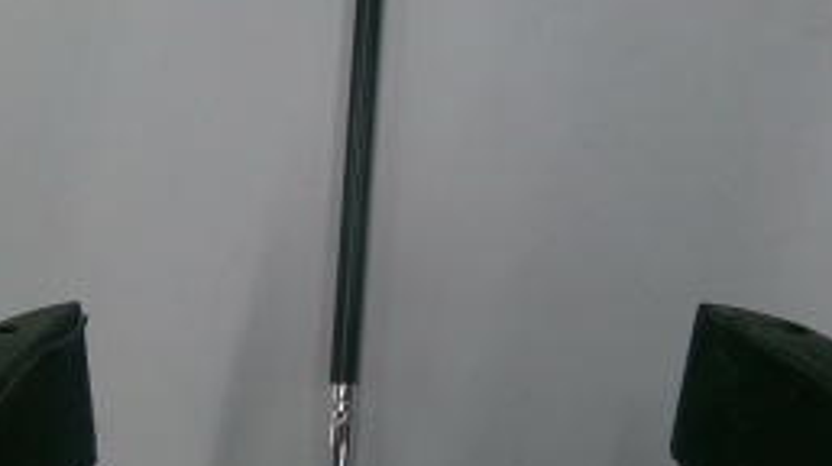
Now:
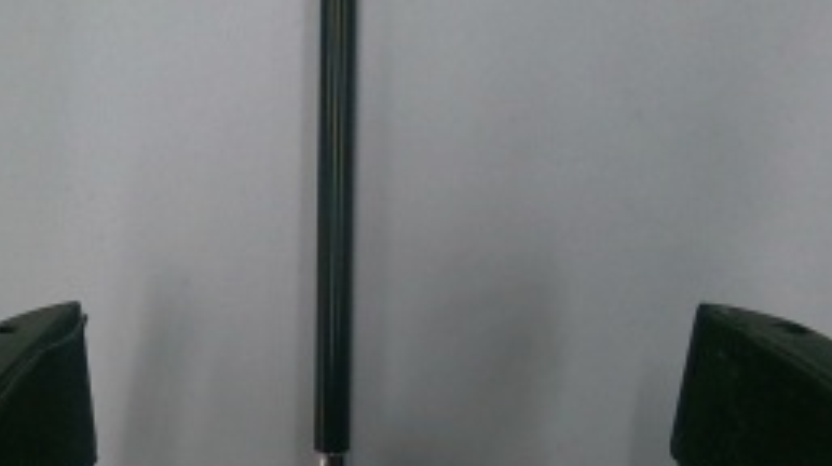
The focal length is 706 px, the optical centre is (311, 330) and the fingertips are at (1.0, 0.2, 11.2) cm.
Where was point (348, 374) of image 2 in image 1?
[359, 326]
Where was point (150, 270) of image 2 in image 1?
[177, 251]
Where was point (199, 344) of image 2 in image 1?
[223, 310]
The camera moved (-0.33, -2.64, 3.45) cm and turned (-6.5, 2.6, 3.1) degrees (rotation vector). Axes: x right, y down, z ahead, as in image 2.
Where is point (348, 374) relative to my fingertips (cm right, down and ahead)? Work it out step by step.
In image 1: (359, 326)
Lens distortion: small
With the camera's turn undone = (359, 326) rotated by (6.5, -2.6, -3.1) degrees = (325, 244)
Shift in y = 244 - 374 = -130 px
Pixels from centre = 244 - 330 = -86 px
Depth = (focal length · move down - pixels from centre · move ahead) / shift = (706 · (-2.64) - (-86) · 3.45) / (-130) = (-1863.84 - (-296.7)) / (-130) = -1567.14 / (-130) = 12.1 cm
Right of the camera = (x - centre x) · depth / focal length = (348 - 311) · 12.1 / 706 = 0.6 cm
Down from the camera = (y - centre y) · depth / focal length = (374 - 330) · 12.1 / 706 = 0.8 cm
Offset = (right, down, depth) - fingertips = (0.6, 0.8, 12.1) - (1.0, 0.2, 11.2) = (-0.4, 0.6, 0.9) cm
Between the fingers? maybe
